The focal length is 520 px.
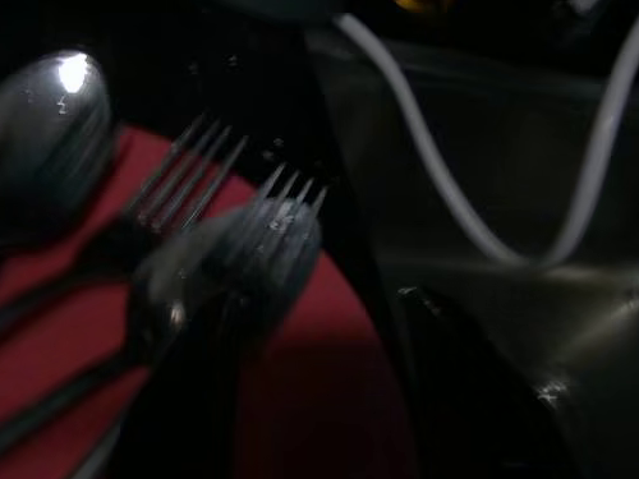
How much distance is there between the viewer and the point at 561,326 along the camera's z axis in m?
0.547

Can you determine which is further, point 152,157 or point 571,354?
point 571,354

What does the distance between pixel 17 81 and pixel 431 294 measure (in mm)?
130

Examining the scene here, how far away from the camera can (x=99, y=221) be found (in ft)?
0.447

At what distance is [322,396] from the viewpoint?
132 millimetres

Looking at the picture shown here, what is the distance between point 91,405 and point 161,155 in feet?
0.283

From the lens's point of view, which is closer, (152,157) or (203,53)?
(152,157)

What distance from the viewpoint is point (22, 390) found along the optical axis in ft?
0.368

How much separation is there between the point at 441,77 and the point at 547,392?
0.305 metres

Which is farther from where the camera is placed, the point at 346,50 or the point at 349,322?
the point at 346,50

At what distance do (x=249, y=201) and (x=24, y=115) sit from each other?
0.069 m

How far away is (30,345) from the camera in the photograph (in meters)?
0.118

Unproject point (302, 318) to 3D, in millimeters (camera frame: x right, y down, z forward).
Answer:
(-5, 23, 149)

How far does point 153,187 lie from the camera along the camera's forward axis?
0.159 meters

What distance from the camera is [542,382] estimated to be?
0.501 meters

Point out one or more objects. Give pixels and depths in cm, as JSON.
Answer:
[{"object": "spoon", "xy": [41, 124], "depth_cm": 14.0}, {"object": "fork", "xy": [247, 245], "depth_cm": 14.6}]

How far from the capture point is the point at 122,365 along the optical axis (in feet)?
0.392

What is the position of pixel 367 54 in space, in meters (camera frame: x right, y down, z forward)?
(0.032, -0.127, 0.358)
